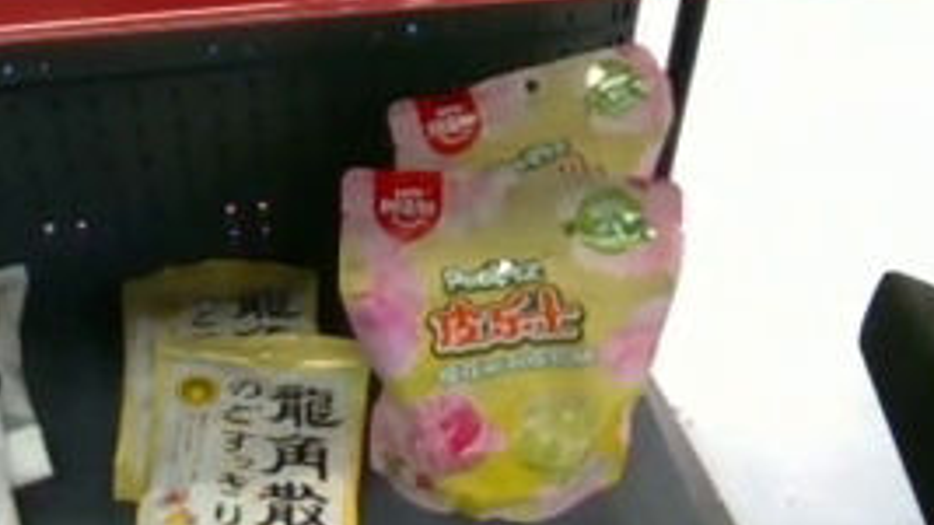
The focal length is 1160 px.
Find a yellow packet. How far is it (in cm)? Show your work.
Location: (250, 439)
Edge pixels: (151, 468), (357, 478)
Size in pixels = √((357 - 151)² + (478 - 468)²) = 206 px
Actual size ≈ 12.1 cm
Depth = focal length × actual size / size in pixels = 1160 × 12.1 / 206 = 68.1 cm
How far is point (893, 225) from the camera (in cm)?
169.6
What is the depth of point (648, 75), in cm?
65.2
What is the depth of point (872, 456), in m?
1.426
